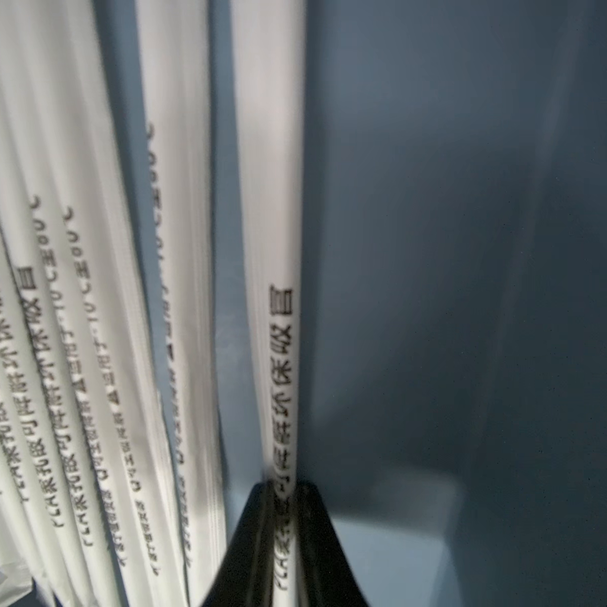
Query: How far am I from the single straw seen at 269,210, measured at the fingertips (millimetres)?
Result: ~74 mm
